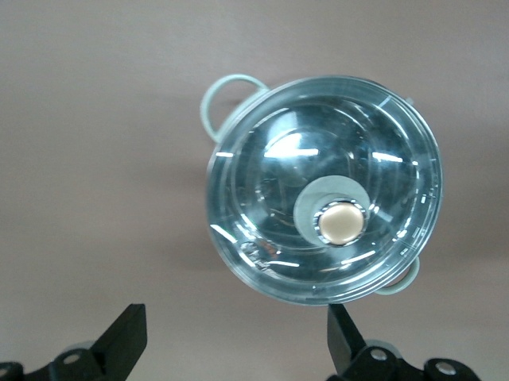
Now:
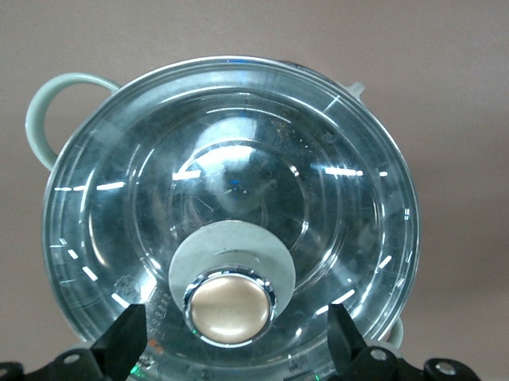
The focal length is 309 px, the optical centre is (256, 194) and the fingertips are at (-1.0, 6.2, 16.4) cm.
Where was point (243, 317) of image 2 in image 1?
[350, 228]
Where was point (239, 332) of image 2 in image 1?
[347, 237]
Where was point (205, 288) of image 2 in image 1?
[330, 210]
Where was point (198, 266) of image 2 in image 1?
[317, 200]
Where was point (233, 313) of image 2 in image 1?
[344, 225]
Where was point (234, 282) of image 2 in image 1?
[346, 208]
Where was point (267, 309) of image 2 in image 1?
[362, 225]
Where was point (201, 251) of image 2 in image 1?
[319, 192]
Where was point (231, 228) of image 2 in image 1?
[339, 180]
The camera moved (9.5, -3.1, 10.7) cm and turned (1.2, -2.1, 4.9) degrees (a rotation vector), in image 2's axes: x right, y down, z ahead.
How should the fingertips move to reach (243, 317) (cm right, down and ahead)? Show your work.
In image 1: (350, 228)
Lens distortion: small
Without the rotation = (350, 228) rotated by (-1.2, 2.1, -4.9) degrees = (366, 226)
Parallax in x = 366 - 243 = 123 px
Pixels from centre = 366 - 256 = 110 px
Depth = (focal length * move right - pixels from centre * move ahead) / parallax = (309 * 9.5 - 110 * 10.7) / 123 = (2935.5 - 1177) / 123 = 1758.5 / 123 = 14.3 cm
Right of the camera = (x - centre x) * depth / focal length = (243 - 256) * 14.3 / 309 = -0.6 cm
Down from the camera = (y - centre y) * depth / focal length = (317 - 194) * 14.3 / 309 = 5.7 cm
From the fingertips = (right, down, depth) - fingertips = (-0.6, 5.7, 14.3) - (-1.0, 6.2, 16.4) = (0.4, -0.5, -2.1) cm
Would the fingertips close on that exact spot? yes
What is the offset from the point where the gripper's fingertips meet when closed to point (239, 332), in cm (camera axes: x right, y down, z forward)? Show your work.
In image 1: (347, 237)
Lens distortion: small
Without the rotation = (347, 237) rotated by (-1.2, 2.1, -4.9) degrees = (363, 236)
Parallax in x = 363 - 239 = 124 px
Pixels from centre = 363 - 256 = 107 px
Depth = (focal length * move right - pixels from centre * move ahead) / parallax = (309 * 9.5 - 107 * 10.7) / 124 = (2935.5 - 1144.9) / 124 = 1790.6 / 124 = 14.4 cm
Right of the camera = (x - centre x) * depth / focal length = (239 - 256) * 14.4 / 309 = -0.8 cm
Down from the camera = (y - centre y) * depth / focal length = (332 - 194) * 14.4 / 309 = 6.4 cm
From the fingertips = (right, down, depth) - fingertips = (-0.8, 6.4, 14.4) - (-1.0, 6.2, 16.4) = (0.2, 0.2, -2.0) cm
Would the fingertips close on that exact spot? yes
